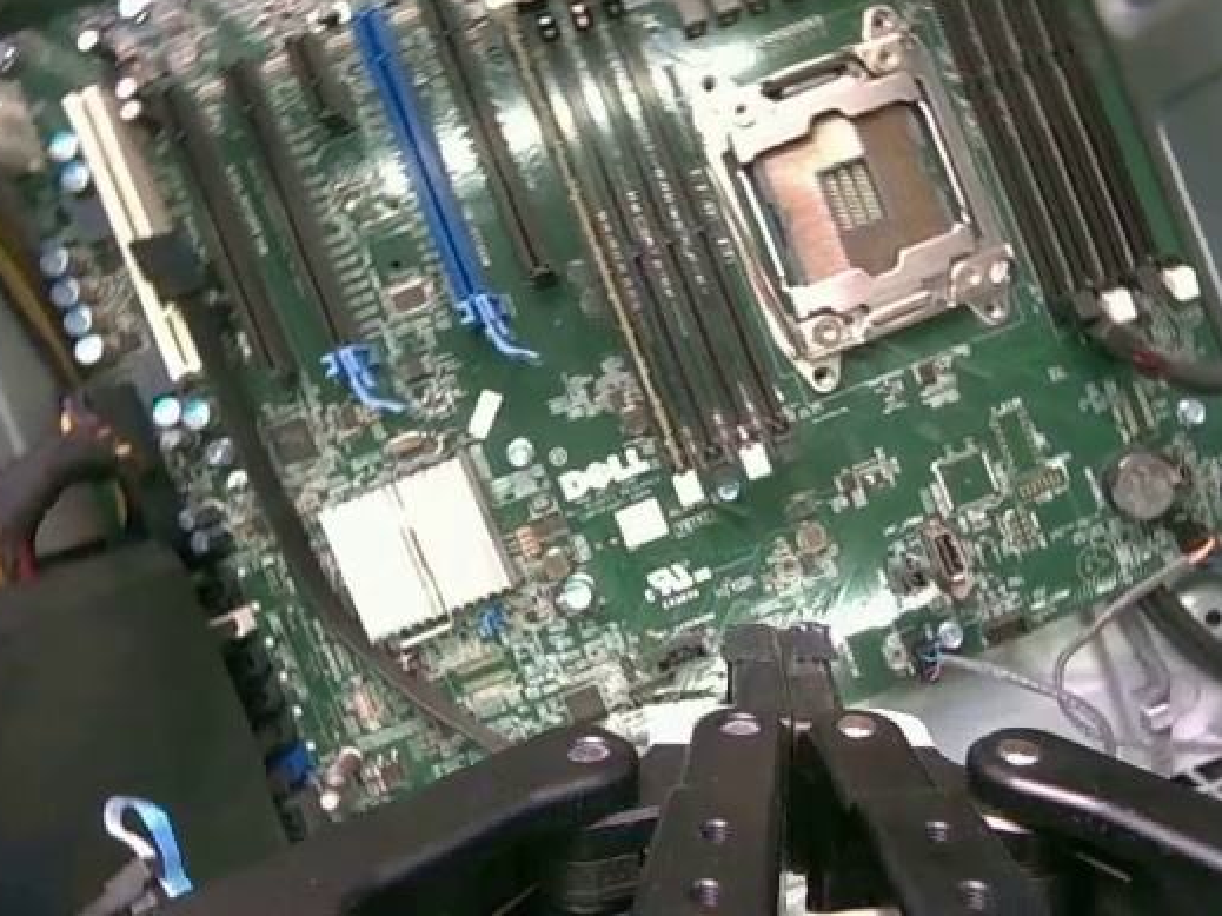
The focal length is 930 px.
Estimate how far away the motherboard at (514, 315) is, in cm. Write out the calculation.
True size ≈ 30.5 cm
Endpoints: (161, 448), (1120, 89)
Size in the image = √((1120 − 161)² + (448 − 89)²) = 1024 px
Depth = focal length × true size ÷ size in the image = 930 × 30.5 ÷ 1024 = 27.7 cm
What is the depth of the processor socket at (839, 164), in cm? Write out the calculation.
True size ≈ 8.4 cm
Endpoints: (799, 64), (905, 326)
Size in the image = √((905 − 799)² + (326 − 64)²) = 283 px
Depth = focal length × true size ÷ size in the image = 930 × 8.4 ÷ 283 = 27.6 cm
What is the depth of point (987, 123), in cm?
28.2
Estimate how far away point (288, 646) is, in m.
0.28
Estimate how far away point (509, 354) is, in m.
0.28
